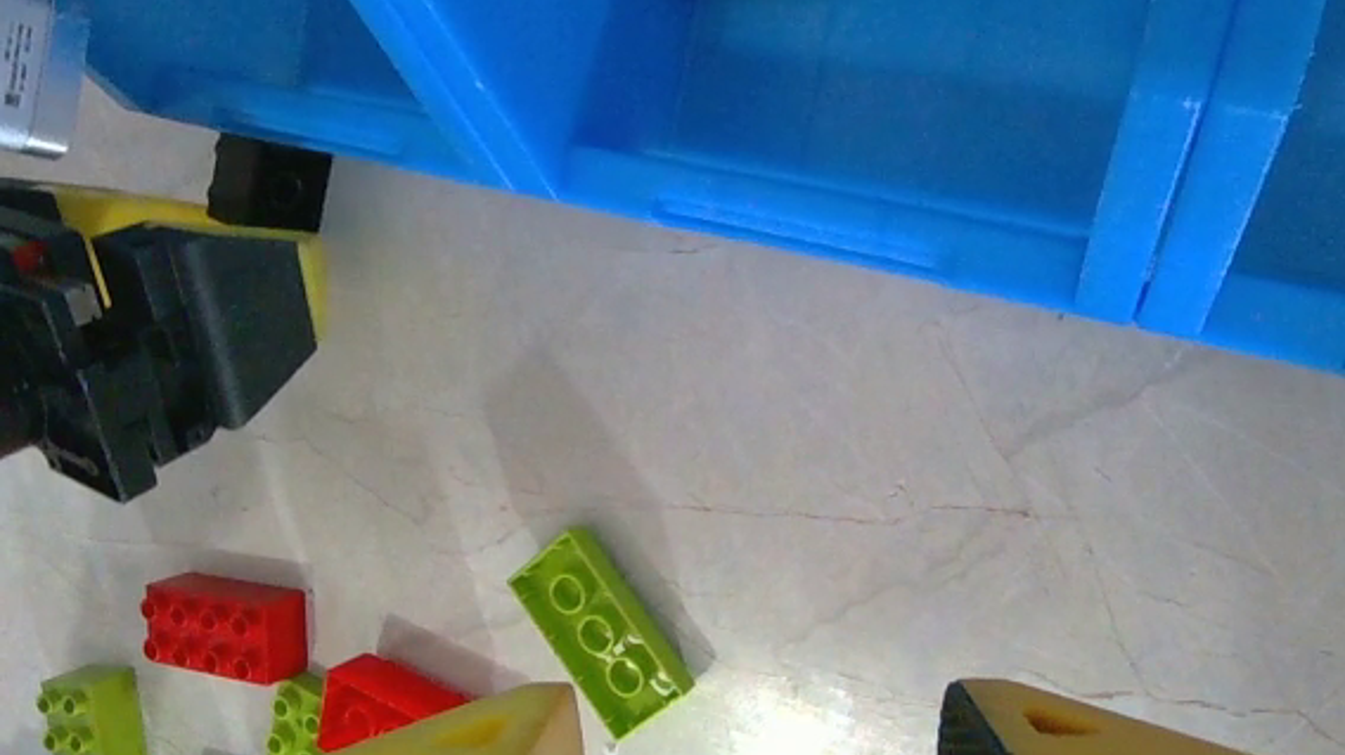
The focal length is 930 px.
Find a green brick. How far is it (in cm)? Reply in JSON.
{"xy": [600, 630], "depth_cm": 30.4}
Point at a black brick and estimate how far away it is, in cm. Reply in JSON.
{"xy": [268, 183], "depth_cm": 31.0}
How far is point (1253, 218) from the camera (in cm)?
22.7
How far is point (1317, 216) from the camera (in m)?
0.223
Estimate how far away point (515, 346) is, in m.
0.313
